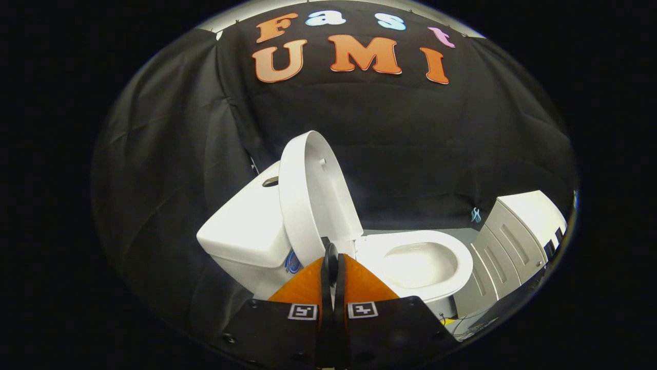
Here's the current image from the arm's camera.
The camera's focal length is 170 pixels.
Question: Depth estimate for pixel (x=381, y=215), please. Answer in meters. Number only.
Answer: 1.164

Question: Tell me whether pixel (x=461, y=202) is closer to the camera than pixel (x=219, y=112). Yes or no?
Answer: no

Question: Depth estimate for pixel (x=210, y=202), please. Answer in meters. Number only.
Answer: 0.774

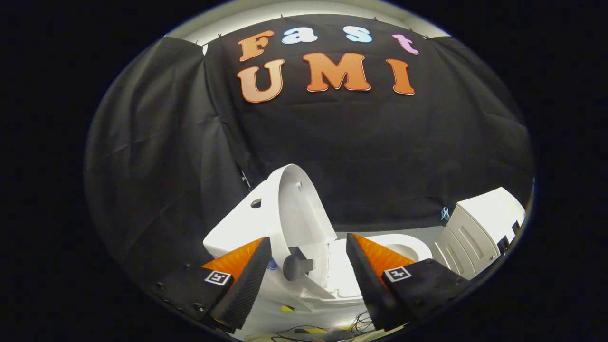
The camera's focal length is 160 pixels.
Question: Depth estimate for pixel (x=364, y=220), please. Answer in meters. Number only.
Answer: 1.139

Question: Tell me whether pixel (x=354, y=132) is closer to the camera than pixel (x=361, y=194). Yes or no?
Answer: yes

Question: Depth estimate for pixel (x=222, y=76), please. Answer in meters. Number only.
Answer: 0.816

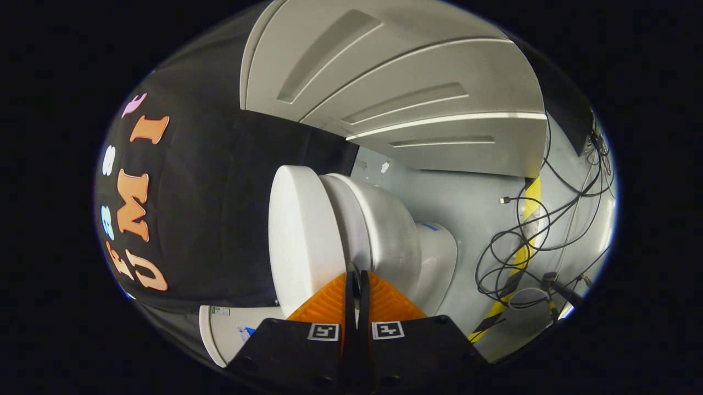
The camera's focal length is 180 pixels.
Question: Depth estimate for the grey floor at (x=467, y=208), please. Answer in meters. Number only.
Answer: 0.378

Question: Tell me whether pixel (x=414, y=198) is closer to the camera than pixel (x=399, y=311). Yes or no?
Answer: no

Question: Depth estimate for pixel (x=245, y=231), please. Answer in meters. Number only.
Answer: 0.764

